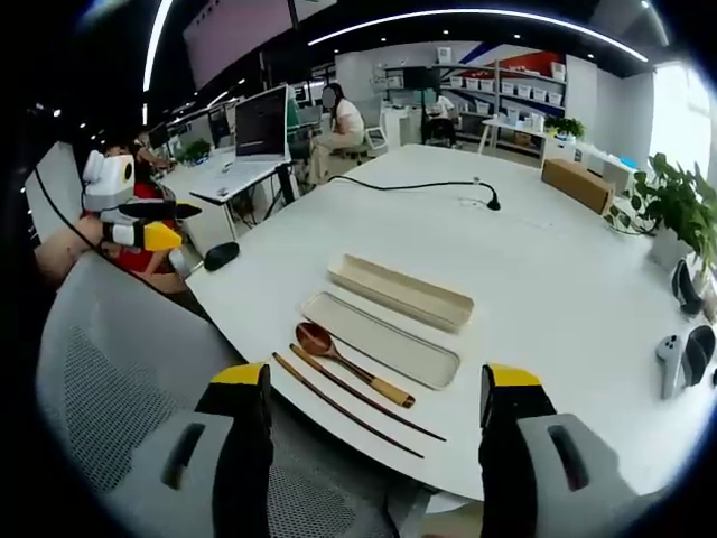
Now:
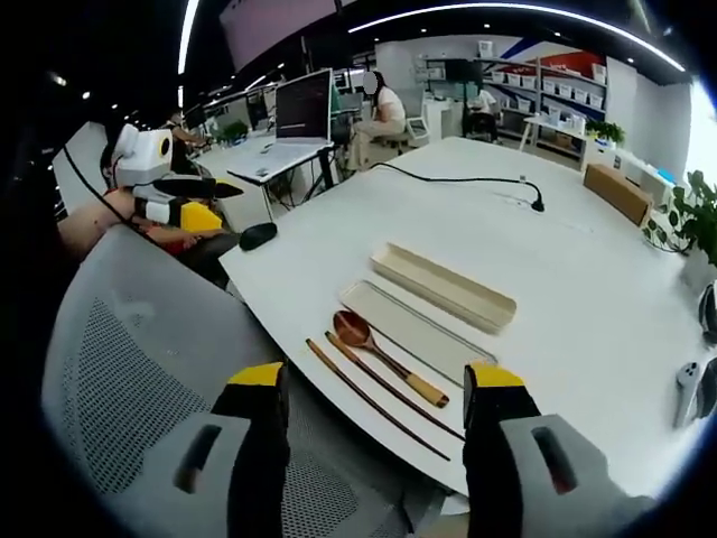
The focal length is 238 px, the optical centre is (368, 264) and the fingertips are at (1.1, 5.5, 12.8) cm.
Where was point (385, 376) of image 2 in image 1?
[350, 381]
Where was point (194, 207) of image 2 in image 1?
[157, 227]
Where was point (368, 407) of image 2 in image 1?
[335, 412]
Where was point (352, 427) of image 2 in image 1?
[324, 433]
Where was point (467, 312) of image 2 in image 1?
[426, 314]
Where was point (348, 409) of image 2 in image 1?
[317, 416]
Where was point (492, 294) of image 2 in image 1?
[449, 294]
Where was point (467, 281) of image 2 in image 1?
[424, 285]
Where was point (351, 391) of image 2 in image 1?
[318, 399]
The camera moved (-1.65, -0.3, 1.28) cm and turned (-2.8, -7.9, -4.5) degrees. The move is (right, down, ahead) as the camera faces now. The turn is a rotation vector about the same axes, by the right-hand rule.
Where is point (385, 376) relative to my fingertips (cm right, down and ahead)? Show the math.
In image 1: (350, 381)
Lens distortion: too large to triangulate
Estimated depth ≈ 26.3 cm
Right of the camera ≈ 2.0 cm
Down from the camera ≈ 13.5 cm
Offset = (right, down, depth) − fingertips = (2.0, 13.5, 26.3) − (1.1, 5.5, 12.8) = (0.9, 8.0, 13.5) cm
Between the fingers? no
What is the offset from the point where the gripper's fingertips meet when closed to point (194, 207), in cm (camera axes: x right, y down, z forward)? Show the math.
In image 1: (157, 227)
Lens distortion: too large to triangulate
Estimated depth ≈ 20.8 cm
Right of the camera ≈ -19.6 cm
Down from the camera ≈ -6.3 cm
Offset = (right, down, depth) − fingertips = (-19.6, -6.3, 20.8) − (1.1, 5.5, 12.8) = (-20.7, -11.8, 8.0) cm
Between the fingers? no
